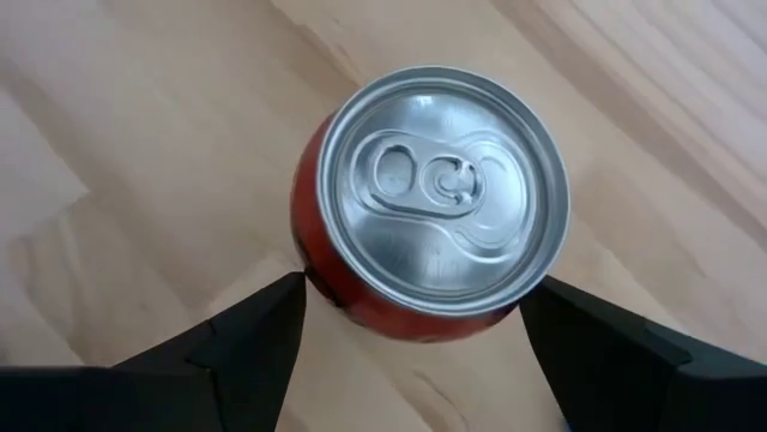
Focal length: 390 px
In the gripper's frame, the red can located at x=438, y=185 sits relative to its pointing line, up or down, at 3 cm up.
The red can located at x=438, y=185 appears at a camera distance of 8 cm.
